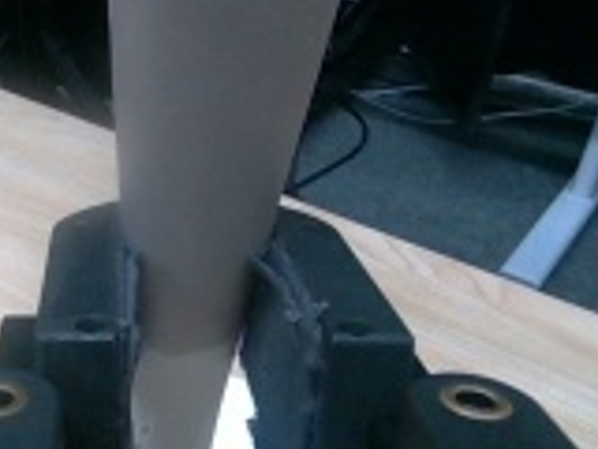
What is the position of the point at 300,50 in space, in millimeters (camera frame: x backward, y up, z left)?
(-74, 15, 0)

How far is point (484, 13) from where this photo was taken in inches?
71.84

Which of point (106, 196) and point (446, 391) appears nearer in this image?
point (446, 391)

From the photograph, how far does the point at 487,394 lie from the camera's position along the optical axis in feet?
0.249

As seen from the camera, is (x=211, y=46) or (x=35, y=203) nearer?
(x=211, y=46)

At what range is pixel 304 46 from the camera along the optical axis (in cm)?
7.4

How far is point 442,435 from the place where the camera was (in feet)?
0.229

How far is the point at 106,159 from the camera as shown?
545 millimetres

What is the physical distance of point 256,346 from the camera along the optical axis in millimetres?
95

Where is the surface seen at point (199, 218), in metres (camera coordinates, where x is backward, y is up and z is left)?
(-0.084, 0.001, 0.010)

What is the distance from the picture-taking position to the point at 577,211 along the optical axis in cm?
163.5

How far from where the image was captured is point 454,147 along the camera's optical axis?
1865mm

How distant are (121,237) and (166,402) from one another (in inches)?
0.92

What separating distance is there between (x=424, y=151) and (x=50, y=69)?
0.815 metres

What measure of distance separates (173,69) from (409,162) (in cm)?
174.4

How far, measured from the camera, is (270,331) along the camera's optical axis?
89 mm

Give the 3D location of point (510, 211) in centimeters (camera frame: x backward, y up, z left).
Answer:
(-167.6, 2.4, -38.4)

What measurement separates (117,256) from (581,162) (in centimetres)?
168.1

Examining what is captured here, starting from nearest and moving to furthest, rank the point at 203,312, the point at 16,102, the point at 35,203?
1. the point at 203,312
2. the point at 35,203
3. the point at 16,102

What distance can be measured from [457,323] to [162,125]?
1.262 feet

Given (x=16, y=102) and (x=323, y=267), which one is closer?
(x=323, y=267)

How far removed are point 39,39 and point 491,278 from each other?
1.189 metres

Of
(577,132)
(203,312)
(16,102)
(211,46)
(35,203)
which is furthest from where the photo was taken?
(577,132)
